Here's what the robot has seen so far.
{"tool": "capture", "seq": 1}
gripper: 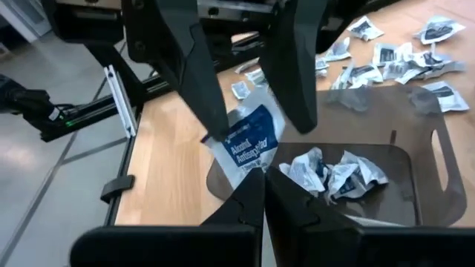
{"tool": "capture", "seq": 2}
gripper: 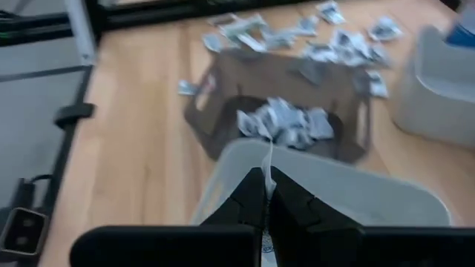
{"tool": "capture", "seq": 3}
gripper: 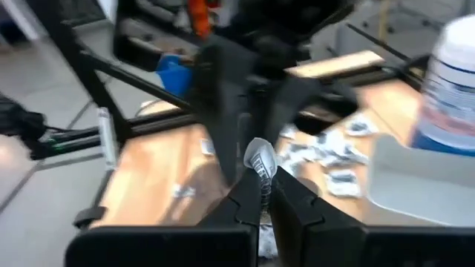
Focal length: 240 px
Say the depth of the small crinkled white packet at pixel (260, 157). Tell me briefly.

About 105 mm from the camera.

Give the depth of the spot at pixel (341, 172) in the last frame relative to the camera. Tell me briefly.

416 mm.

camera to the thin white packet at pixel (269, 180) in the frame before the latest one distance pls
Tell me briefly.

90 mm, roughly.

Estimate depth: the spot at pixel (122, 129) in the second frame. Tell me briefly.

362 mm from the camera.

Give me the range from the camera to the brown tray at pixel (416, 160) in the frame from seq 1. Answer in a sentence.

I'd say 256 mm.

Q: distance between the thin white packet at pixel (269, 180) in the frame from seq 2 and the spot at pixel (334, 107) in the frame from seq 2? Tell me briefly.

About 293 mm.

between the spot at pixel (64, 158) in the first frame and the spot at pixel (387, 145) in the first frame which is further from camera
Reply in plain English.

The spot at pixel (64, 158) in the first frame, by depth.

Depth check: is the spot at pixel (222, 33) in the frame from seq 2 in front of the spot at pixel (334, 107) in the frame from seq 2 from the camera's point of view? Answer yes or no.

no

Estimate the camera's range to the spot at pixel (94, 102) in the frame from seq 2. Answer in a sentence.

That's 399 mm.

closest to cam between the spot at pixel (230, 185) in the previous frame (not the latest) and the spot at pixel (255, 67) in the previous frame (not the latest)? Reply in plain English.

The spot at pixel (230, 185) in the previous frame (not the latest), I think.

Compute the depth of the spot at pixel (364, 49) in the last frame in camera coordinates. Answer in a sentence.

That's 2527 mm.

